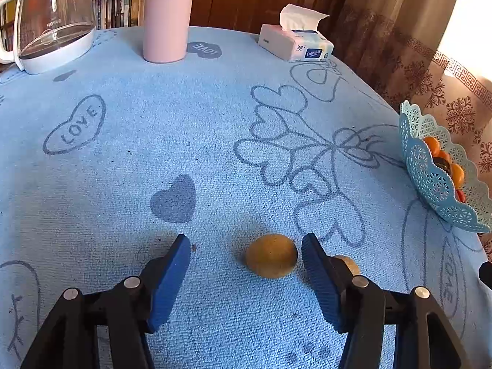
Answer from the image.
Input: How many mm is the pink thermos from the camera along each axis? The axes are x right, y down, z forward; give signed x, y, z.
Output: (-92, -210, 198)
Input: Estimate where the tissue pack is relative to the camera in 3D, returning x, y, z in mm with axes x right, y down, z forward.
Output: (84, -233, 315)
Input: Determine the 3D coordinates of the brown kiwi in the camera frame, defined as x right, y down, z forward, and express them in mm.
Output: (13, 39, 109)
